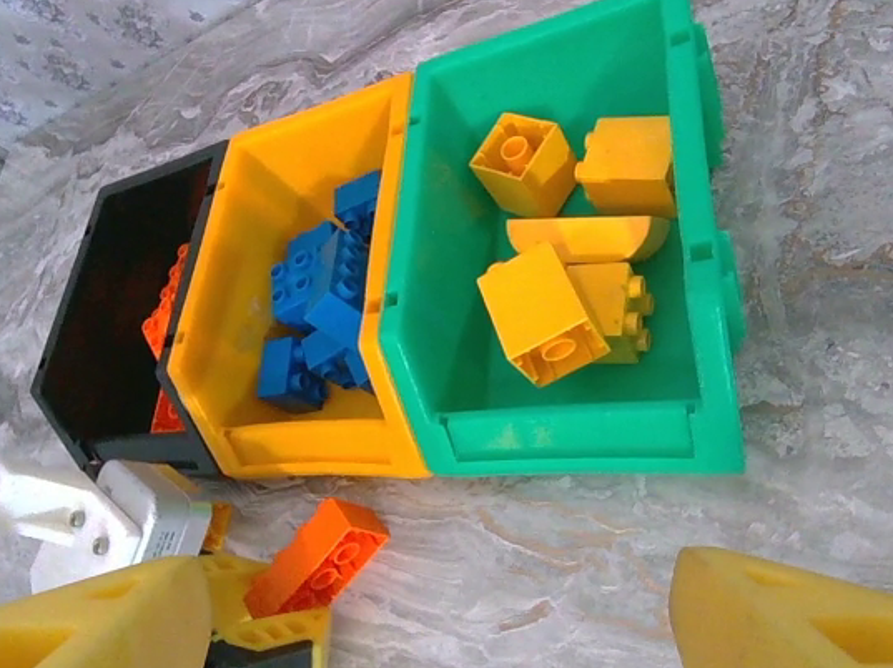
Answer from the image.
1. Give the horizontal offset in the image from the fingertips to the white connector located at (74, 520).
Left: 0.123 metres.
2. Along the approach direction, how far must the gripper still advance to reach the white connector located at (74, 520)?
~0.103 metres.
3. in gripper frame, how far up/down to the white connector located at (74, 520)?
Down: 0.078 metres.
